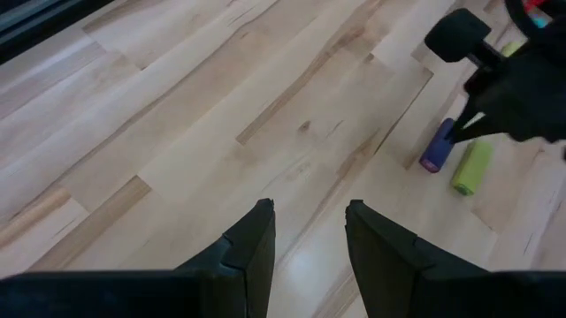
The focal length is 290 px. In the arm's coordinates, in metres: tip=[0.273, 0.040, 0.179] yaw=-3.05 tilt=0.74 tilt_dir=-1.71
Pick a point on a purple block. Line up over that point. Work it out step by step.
Purple block: pixel (435, 155)
Going straight down, the gripper lands at: (257, 248)
Offset right in the image ~ 0.208 m
Offset up in the image ~ 0.107 m
Image right, in the arm's axes = (cos(yaw), sin(yaw)) = (cos(-3.05), sin(-3.05)) = (-0.996, -0.091)
Image up, in the arm's axes = (-sin(yaw), cos(yaw)) = (0.091, -0.996)
Move = offset right * image right + offset up * image up = 0.208 * (-0.996, -0.091) + 0.107 * (0.091, -0.996) = (-0.197, -0.126) m
Target = tip + move = (0.273, 0.040) + (-0.197, -0.126) = (0.076, -0.086) m
Distance to move = sqrt((-0.197)**2 + (-0.126)**2) = 0.234 m
Already lined up (within 0.02 m)? 0.234 >= 0.02, so no
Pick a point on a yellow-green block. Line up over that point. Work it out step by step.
Yellow-green block: pixel (470, 171)
Going straight down, the gripper lands at: (257, 248)
Offset right in the image ~ 0.252 m
Offset up in the image ~ 0.090 m
Image right, in the arm's axes = (cos(yaw), sin(yaw)) = (cos(-3.05), sin(-3.05)) = (-0.996, -0.091)
Image up, in the arm's axes = (-sin(yaw), cos(yaw)) = (0.091, -0.996)
Move = offset right * image right + offset up * image up = 0.252 * (-0.996, -0.091) + 0.090 * (0.091, -0.996) = (-0.243, -0.113) m
Target = tip + move = (0.273, 0.040) + (-0.243, -0.113) = (0.030, -0.073) m
Distance to move = sqrt((-0.243)**2 + (-0.113)**2) = 0.268 m
Already lined up (within 0.02 m)? 0.268 >= 0.02, so no
